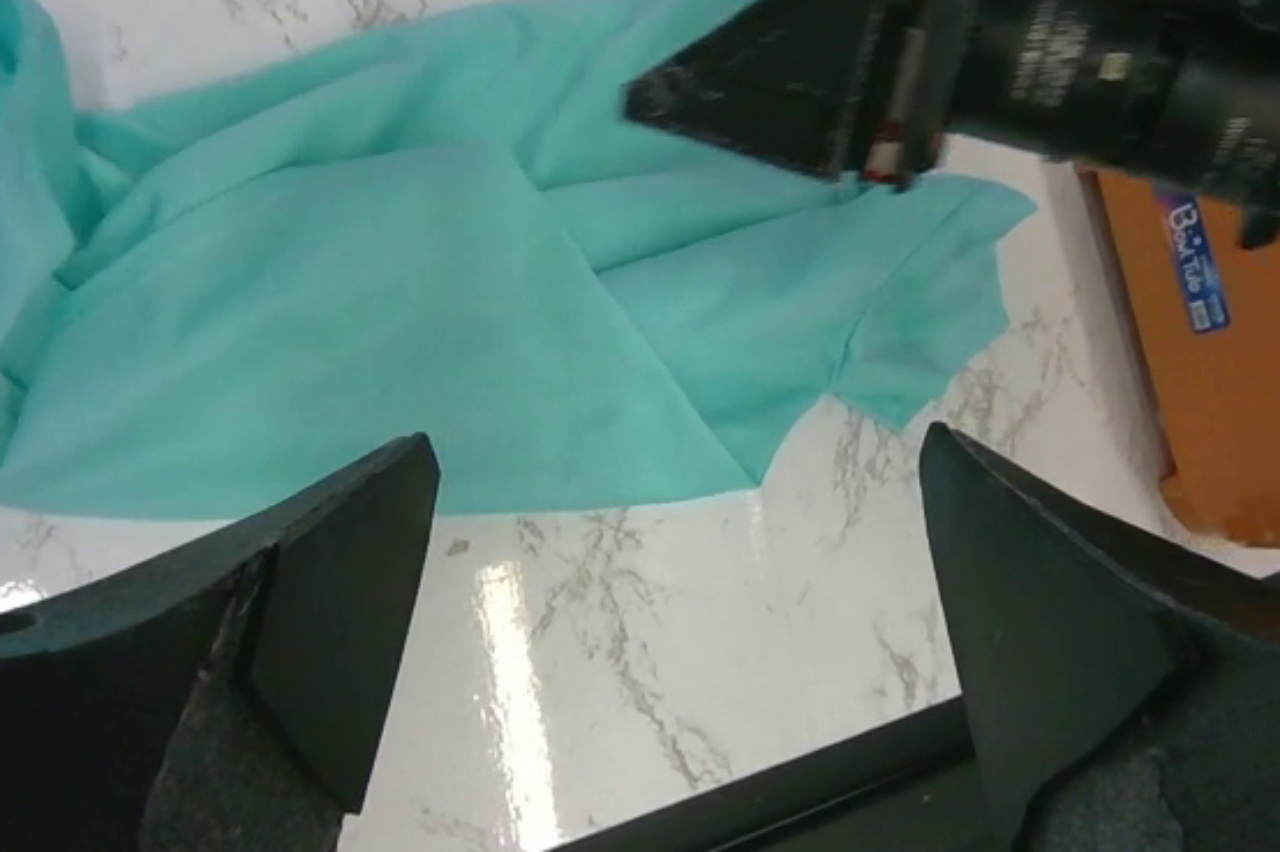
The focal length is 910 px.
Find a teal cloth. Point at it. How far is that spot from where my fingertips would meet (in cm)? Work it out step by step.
Where the fingertips would meet: pixel (673, 456), depth ~ 14.9 cm
Teal cloth: pixel (220, 287), depth ~ 38.3 cm
Ahead = object depth - fingertip depth = 38.3 - 14.9 = 23.4 cm
Right of the fingertips ~ -19.5 cm
Down from the fingertips ~ -4.2 cm
Total distance = sqrt(ahead**2 + right**2 + down**2) = sqrt(23.4**2 + (-19.5)**2 + (-4.2)**2) = 30.7 cm
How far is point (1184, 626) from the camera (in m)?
0.075
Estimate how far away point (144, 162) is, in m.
0.386
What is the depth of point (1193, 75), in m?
0.241
